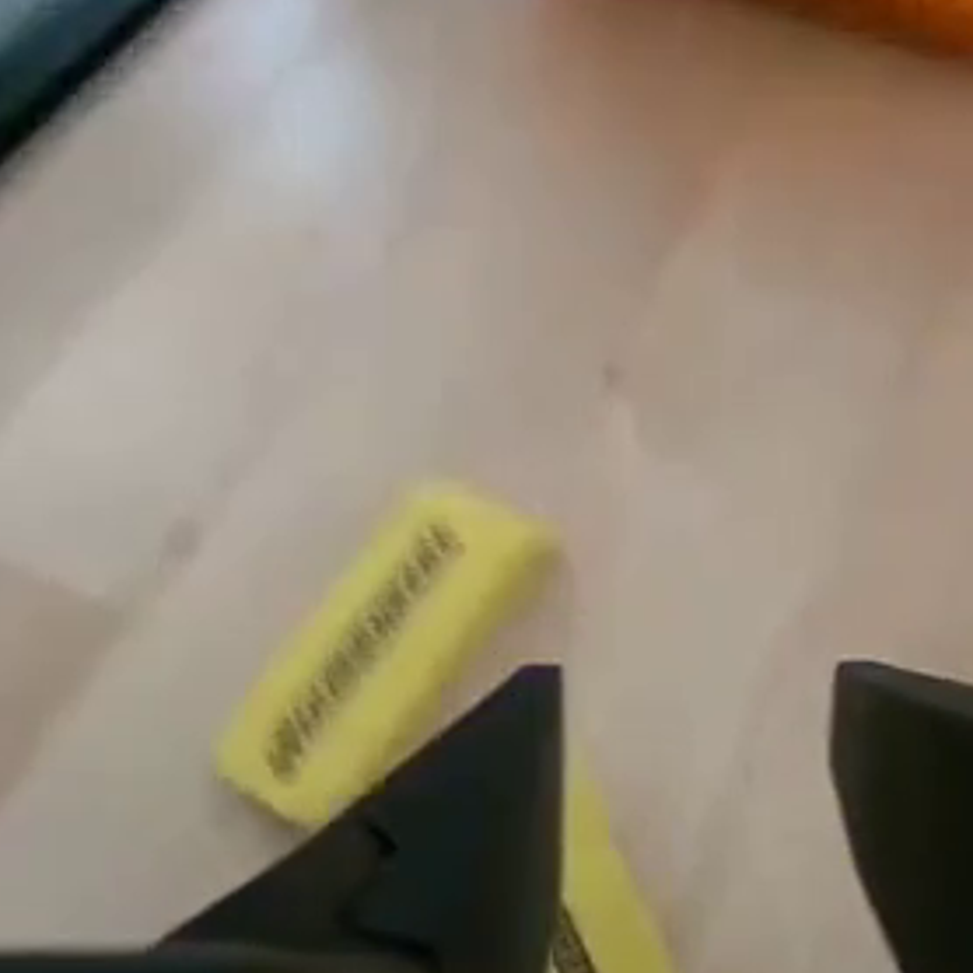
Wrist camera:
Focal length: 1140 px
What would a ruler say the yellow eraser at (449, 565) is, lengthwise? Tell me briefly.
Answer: About 53 mm.
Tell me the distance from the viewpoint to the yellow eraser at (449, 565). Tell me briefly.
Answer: Somewhere near 167 mm.
